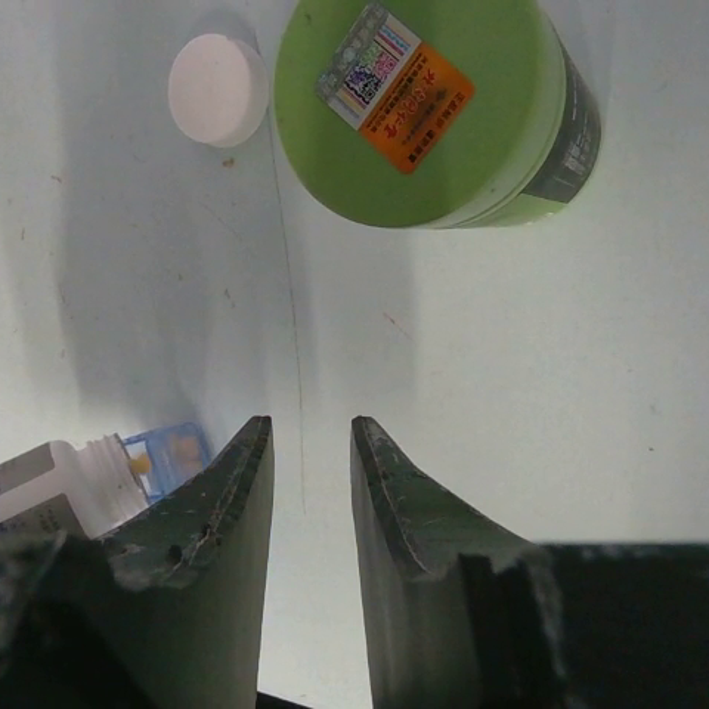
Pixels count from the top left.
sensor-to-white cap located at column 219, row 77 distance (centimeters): 23
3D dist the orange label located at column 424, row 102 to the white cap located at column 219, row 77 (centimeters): 15
